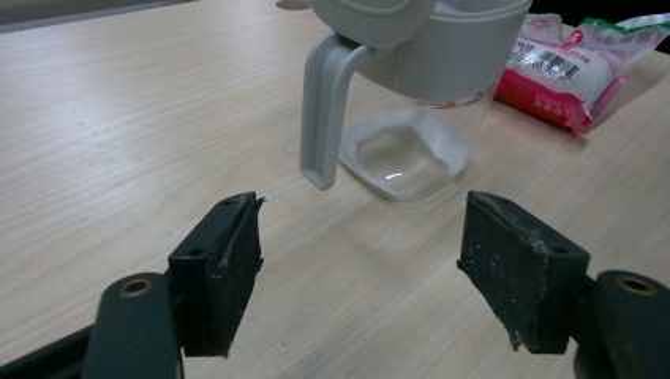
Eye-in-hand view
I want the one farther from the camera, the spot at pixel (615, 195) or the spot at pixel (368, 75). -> The spot at pixel (615, 195) lies farther out.
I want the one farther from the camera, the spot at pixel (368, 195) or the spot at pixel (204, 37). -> The spot at pixel (204, 37) lies farther out.
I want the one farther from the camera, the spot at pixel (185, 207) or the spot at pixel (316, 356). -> The spot at pixel (185, 207) lies farther out.
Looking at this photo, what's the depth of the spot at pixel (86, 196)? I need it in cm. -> It's about 19.2 centimeters away.
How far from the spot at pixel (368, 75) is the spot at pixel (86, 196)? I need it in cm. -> ~16.9 centimeters
